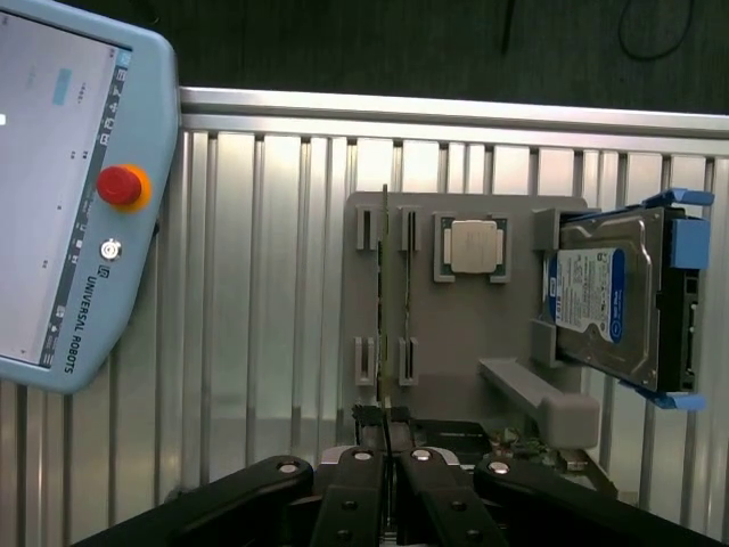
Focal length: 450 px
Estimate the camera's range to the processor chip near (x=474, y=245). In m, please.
0.370 m, roughly.
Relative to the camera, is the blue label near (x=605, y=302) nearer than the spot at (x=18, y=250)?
Yep.
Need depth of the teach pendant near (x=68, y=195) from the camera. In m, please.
Depth: 0.350 m.
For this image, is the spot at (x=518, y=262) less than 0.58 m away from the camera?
Yep.
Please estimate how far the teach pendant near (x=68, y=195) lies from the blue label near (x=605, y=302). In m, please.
Roughly 0.402 m in a straight line.
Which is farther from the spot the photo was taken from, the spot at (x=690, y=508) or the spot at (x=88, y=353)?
It's the spot at (x=690, y=508).
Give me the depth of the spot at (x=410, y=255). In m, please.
Somewhere near 0.365 m.
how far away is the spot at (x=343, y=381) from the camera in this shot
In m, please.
Around 0.393 m.
